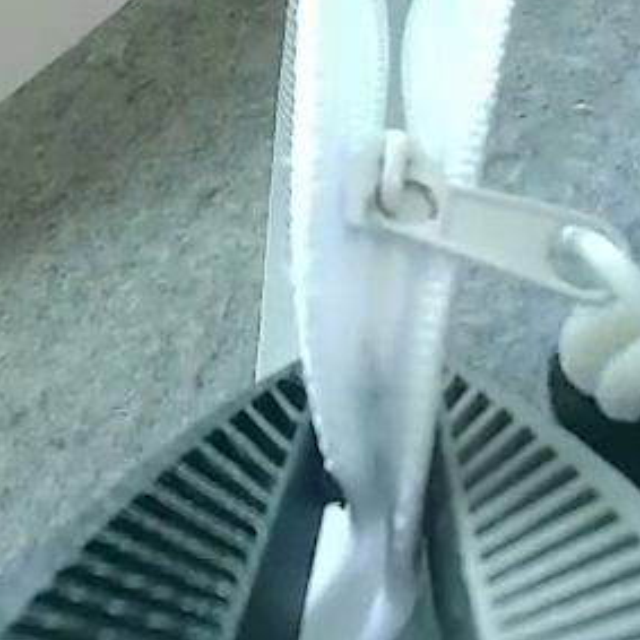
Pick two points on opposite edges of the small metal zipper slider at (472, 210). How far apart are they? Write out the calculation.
Actual size ≈ 2.4 cm
Opposite edges: (353, 170), (573, 245)
Size in pixels = √((573 - 353)² + (245 - 170)²) = 232 px
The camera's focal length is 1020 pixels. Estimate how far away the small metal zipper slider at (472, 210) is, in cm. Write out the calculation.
Depth = focal length · actual size / size in pixels = 1020 · 2.4 / 232 = 10.6 cm
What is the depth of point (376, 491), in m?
0.118
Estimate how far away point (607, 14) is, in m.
0.366
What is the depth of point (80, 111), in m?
0.448
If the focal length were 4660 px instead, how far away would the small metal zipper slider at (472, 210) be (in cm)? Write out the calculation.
Depth = focal length · actual size / size in pixels = 4660 · 2.4 / 232 = 48.2 cm
